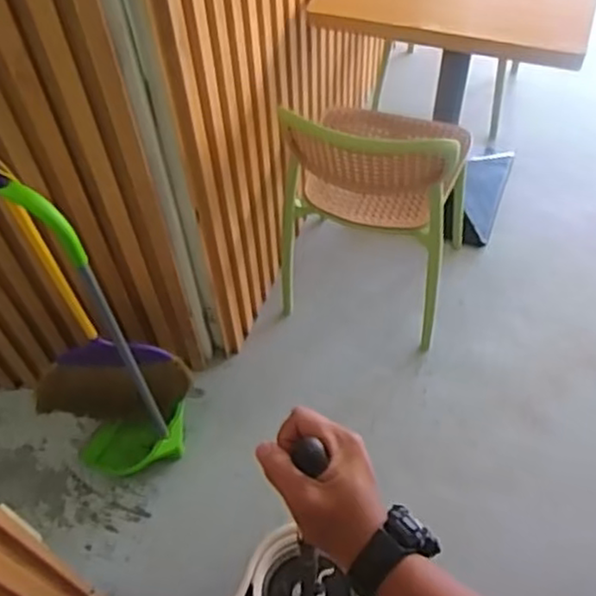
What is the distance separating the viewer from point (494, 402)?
1731mm

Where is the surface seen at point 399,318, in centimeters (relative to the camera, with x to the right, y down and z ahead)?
(26.4, 5.5, 183.2)

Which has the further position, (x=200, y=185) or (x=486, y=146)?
(x=486, y=146)

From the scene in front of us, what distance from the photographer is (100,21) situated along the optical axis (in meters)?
1.004

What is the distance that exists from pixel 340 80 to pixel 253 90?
1.874 ft

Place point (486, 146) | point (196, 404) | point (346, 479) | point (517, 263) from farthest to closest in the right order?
1. point (486, 146)
2. point (517, 263)
3. point (196, 404)
4. point (346, 479)

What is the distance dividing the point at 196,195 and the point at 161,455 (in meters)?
0.644

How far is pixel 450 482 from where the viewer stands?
1.667 metres

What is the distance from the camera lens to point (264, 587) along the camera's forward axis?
1.311m

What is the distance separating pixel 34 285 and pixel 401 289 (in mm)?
938

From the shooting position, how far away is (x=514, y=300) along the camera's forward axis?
1860mm

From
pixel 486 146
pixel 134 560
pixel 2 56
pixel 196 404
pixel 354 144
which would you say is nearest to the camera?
pixel 2 56

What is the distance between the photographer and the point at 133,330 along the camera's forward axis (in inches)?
63.91

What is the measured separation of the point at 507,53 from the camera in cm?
145.7

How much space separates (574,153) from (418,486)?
1.202m

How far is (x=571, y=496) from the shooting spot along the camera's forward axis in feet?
5.373

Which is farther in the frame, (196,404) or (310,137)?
(196,404)

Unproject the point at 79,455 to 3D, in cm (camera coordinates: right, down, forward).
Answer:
(-53.2, 38.3, 165.3)

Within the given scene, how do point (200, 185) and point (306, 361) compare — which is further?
point (306, 361)

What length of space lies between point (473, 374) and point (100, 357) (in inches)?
35.92

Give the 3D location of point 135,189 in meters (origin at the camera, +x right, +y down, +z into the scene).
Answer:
(-0.308, -0.205, 1.292)

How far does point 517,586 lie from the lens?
1.584m

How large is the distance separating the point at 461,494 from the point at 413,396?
25.5 cm
